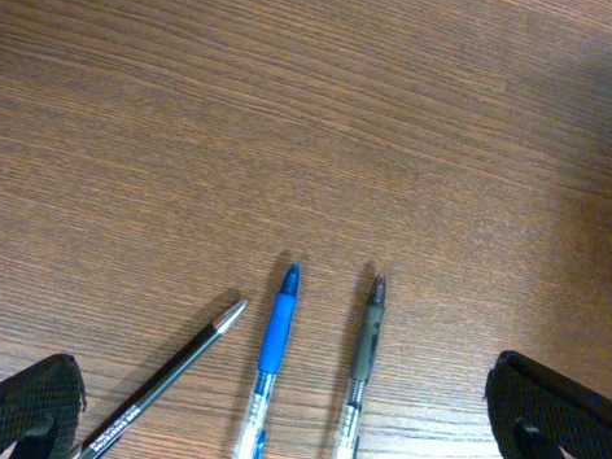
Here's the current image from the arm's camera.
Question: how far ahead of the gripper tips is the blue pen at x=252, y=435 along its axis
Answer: Approx. 7.7 centimetres.

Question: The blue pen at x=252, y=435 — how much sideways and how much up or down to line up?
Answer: 2.0 centimetres left, 12.0 centimetres down.

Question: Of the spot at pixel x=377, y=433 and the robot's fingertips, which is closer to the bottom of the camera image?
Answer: The spot at pixel x=377, y=433.

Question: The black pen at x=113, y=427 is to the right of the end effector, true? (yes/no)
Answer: No.

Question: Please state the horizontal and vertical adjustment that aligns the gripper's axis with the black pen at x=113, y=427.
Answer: 8.7 centimetres left, 10.8 centimetres down.

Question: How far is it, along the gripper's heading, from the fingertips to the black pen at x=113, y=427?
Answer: Approx. 7.1 centimetres.

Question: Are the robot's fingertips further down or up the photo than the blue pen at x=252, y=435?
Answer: Up.

